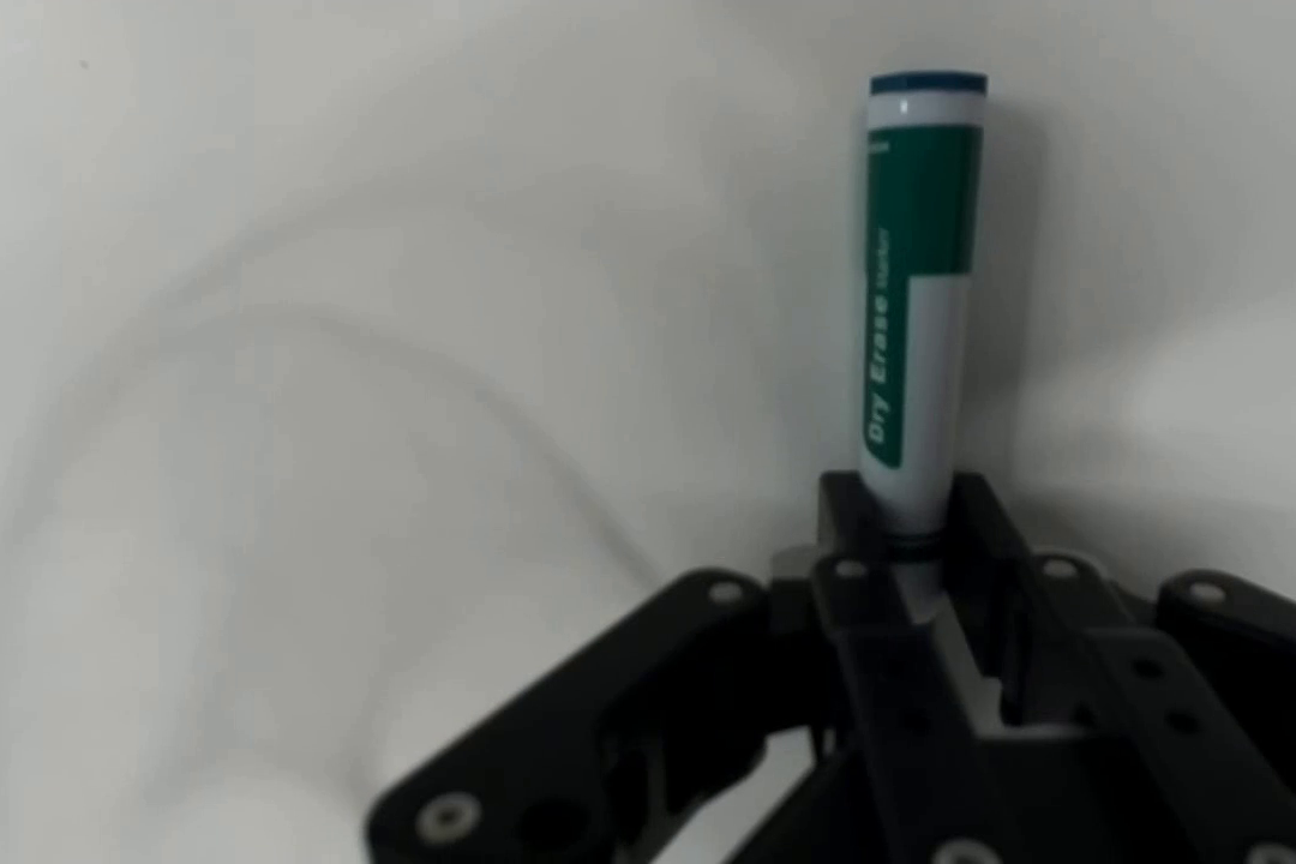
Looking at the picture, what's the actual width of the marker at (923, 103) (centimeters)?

Best guess: 1.6 centimeters.

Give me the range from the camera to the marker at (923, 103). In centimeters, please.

That's 13.3 centimeters.

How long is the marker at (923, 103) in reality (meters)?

Somewhere around 0.076 meters.

